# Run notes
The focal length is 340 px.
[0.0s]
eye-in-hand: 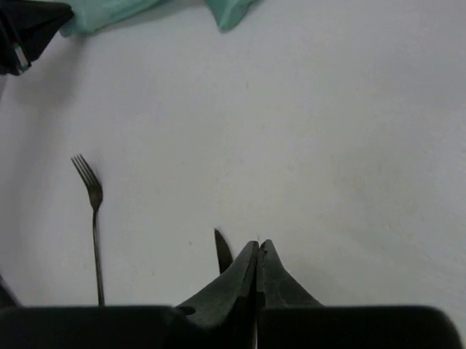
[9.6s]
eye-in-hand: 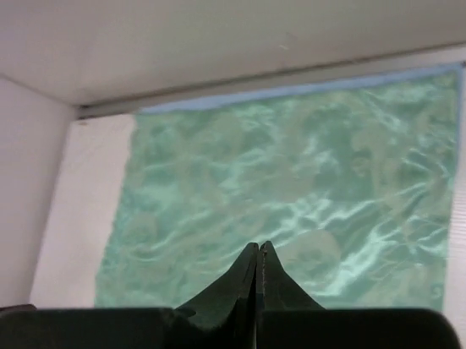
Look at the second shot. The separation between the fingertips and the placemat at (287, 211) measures 29 cm.
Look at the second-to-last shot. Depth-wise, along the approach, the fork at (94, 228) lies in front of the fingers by 14 cm.
